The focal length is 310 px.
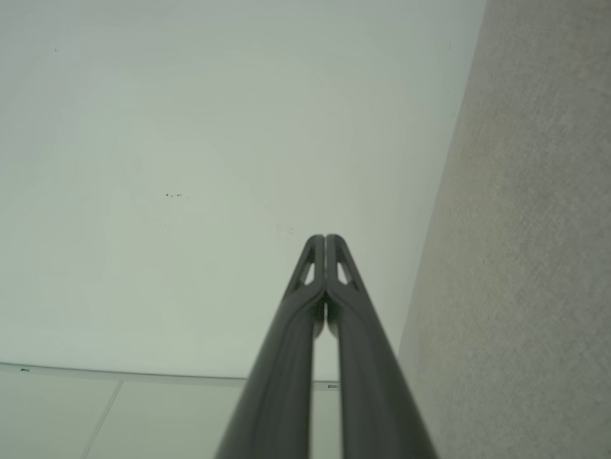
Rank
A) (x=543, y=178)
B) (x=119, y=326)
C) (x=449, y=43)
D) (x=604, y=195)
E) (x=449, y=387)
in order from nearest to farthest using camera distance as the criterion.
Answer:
(x=604, y=195) → (x=543, y=178) → (x=449, y=387) → (x=449, y=43) → (x=119, y=326)

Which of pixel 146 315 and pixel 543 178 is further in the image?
pixel 146 315

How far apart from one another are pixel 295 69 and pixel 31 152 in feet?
1.74

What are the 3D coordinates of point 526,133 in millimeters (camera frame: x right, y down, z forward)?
(148, -64, 197)

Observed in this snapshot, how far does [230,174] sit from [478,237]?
483 mm

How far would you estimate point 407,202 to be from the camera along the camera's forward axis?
635 millimetres

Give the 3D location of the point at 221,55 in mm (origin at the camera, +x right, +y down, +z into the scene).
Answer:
(-138, -285, 511)

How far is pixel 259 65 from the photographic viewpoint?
0.52m

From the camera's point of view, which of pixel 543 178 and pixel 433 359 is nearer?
pixel 543 178

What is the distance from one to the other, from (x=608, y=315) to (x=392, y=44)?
1.562ft

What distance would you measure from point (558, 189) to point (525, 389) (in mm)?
136

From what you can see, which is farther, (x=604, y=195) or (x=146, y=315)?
(x=146, y=315)

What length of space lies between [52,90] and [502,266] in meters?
0.72

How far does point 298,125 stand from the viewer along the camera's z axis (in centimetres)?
56.6

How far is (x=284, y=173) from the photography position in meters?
0.62

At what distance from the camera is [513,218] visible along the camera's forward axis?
0.691 feet

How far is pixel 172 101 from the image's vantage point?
555 millimetres

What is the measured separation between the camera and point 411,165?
0.59 metres

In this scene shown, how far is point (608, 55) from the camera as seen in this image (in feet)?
0.44

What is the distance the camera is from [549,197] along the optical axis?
0.578ft

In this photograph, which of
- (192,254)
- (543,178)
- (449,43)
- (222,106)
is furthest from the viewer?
(192,254)

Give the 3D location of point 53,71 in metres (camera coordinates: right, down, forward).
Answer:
(-0.423, -0.265, 0.525)

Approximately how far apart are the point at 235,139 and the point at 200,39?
16.8cm
